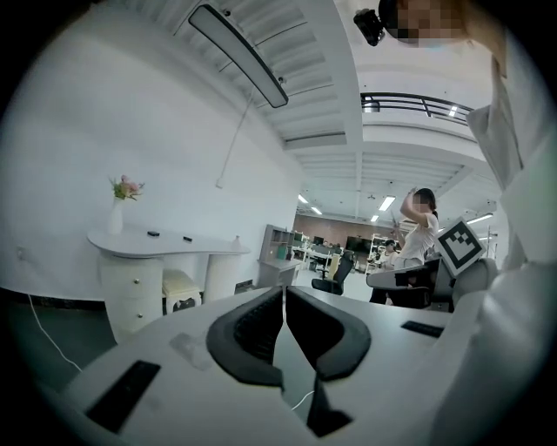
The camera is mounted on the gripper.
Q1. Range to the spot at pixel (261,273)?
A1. The spot at pixel (261,273) has a depth from the camera of 2.06 m.

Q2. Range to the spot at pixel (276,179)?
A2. The spot at pixel (276,179) has a depth from the camera of 2.11 m.

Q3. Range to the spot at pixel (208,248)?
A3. The spot at pixel (208,248) has a depth from the camera of 0.80 m.

